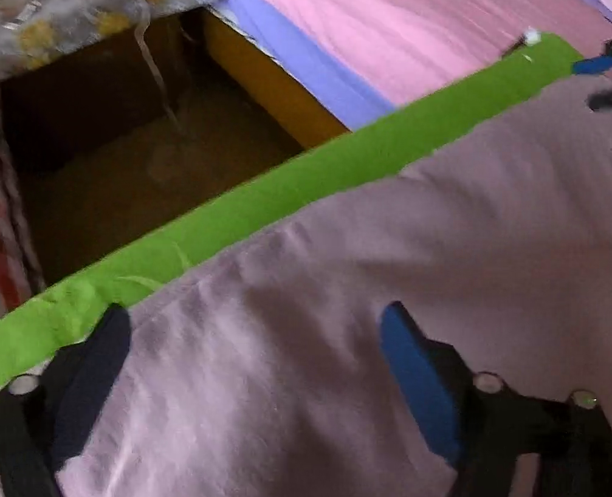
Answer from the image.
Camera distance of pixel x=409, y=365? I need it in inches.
roughly 3.8 in
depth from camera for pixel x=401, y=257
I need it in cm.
roughly 17.4 cm
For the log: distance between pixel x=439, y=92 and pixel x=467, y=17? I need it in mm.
roughly 420 mm
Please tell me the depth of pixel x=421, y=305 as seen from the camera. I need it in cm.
roughly 16.2 cm
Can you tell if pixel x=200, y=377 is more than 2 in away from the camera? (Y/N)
Y
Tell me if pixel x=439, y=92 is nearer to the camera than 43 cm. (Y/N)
Y
